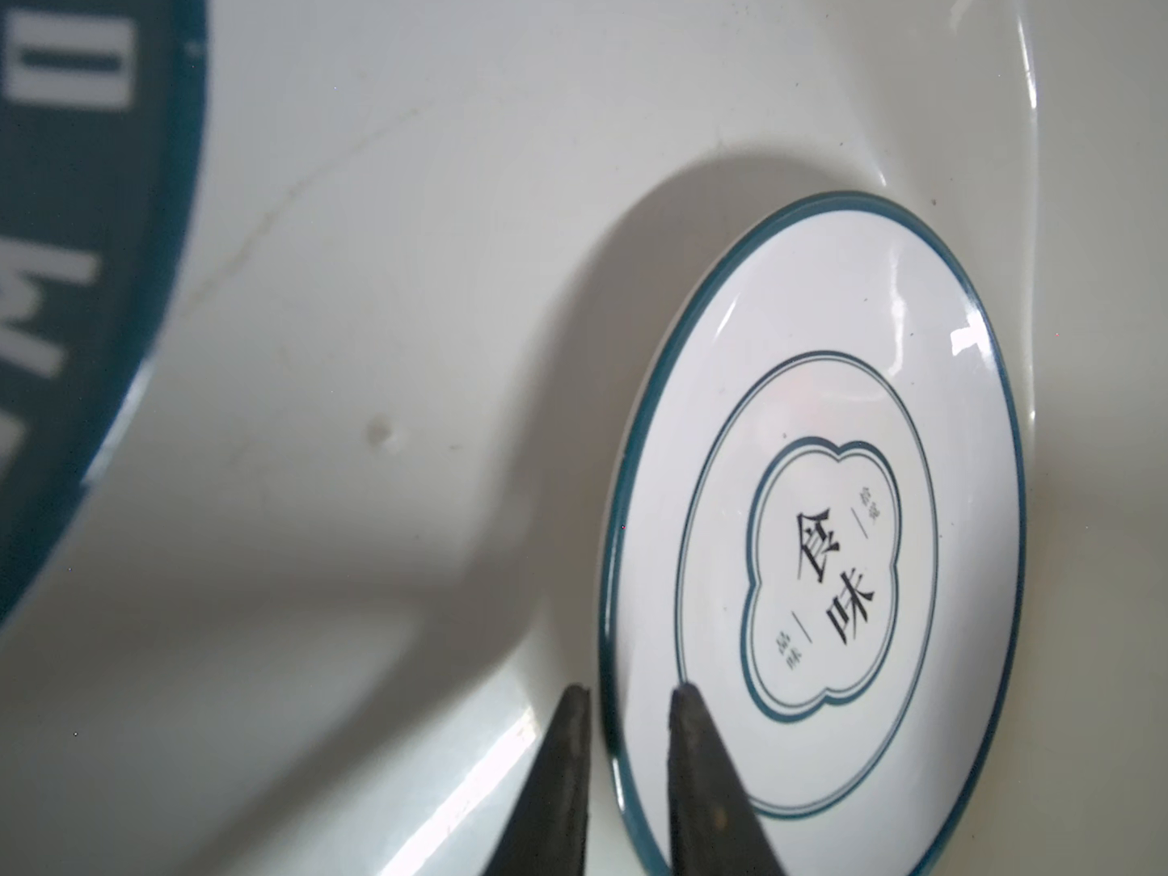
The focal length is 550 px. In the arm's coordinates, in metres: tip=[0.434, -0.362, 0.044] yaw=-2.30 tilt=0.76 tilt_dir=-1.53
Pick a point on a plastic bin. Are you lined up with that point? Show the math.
Plastic bin: at (444, 177)
Where the gripper would land, going straight down: (562, 666)
Error right in the image ≈ -0.027 m
Error up in the image ≈ 0.086 m
Image right, in the arm's axes = (cos(yaw), sin(yaw)) = (cos(-2.30), sin(-2.30)) = (-0.666, -0.746)
Image up, in the arm's axes = (-sin(yaw), cos(yaw)) = (0.746, -0.666)
Move = error right · image right + error up · image up = -0.027 · (-0.666, -0.746) + 0.086 · (0.746, -0.666) = (0.082, -0.037) m
Goal = tip + move = (0.434, -0.362) + (0.082, -0.037) = (0.516, -0.399) m
Distance to move = √(0.082² + (-0.037)²) = 0.090 m
Lined up (within 0.02 m)? 0.090 ≥ 0.02, so no
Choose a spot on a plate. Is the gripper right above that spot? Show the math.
Plate: at (823, 514)
Where the gripper would land, going straight down: (562, 666)
Error right in the image ≈ 0.076 m
Error up in the image ≈ 0.023 m
Image right, in the arm's axes = (cos(yaw), sin(yaw)) = (cos(-2.30), sin(-2.30)) = (-0.666, -0.746)
Image up, in the arm's axes = (-sin(yaw), cos(yaw)) = (0.746, -0.666)
Move = error right · image right + error up · image up = 0.076 · (-0.666, -0.746) + 0.023 · (0.746, -0.666) = (-0.033, -0.072) m
Goal = tip + move = (0.434, -0.362) + (-0.033, -0.072) = (0.401, -0.434) m
Distance to move = √((-0.033)² + (-0.072)²) = 0.079 m
Lined up (within 0.02 m)? 0.079 ≥ 0.02, so no
